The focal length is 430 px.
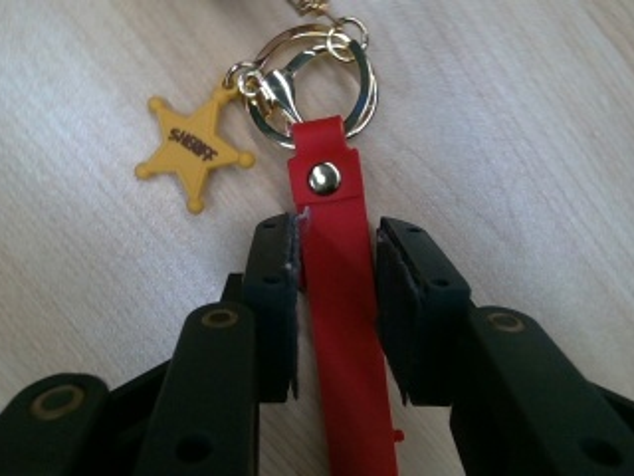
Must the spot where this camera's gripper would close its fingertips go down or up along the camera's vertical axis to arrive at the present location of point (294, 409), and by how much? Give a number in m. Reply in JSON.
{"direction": "down", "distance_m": 0.040}

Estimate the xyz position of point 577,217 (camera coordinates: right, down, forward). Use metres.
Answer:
(0.068, -0.005, 0.114)

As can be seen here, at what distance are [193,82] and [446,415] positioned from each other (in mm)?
110

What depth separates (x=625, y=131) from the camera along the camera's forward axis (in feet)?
0.368

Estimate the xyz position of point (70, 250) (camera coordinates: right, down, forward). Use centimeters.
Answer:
(-6.4, 0.3, 10.9)

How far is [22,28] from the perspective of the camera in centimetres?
10.2

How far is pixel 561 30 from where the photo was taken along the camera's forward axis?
109 mm

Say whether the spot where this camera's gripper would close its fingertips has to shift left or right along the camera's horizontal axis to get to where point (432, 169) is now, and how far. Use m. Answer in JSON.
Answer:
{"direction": "right", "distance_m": 0.025}

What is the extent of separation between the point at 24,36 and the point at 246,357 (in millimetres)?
99

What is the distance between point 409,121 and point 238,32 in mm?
48

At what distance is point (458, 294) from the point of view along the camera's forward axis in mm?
72

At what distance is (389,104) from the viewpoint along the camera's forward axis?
108 millimetres

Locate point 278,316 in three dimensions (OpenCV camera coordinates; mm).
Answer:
(-7, 13, 74)

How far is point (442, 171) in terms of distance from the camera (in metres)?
0.111

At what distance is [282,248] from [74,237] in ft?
0.203

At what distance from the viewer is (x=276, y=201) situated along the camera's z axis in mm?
110

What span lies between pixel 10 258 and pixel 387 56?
0.109 meters

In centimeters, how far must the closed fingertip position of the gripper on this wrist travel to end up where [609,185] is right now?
7.4

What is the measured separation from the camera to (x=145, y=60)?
10.4cm

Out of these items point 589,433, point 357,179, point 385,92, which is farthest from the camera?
point 385,92

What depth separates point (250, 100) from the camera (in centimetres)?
10.5

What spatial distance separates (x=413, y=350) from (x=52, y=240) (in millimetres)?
93

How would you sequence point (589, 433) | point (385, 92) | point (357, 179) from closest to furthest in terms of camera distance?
point (589, 433) → point (357, 179) → point (385, 92)

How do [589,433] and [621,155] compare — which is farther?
[621,155]

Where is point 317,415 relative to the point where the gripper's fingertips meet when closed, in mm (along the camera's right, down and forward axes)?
(-4, 41, 3)
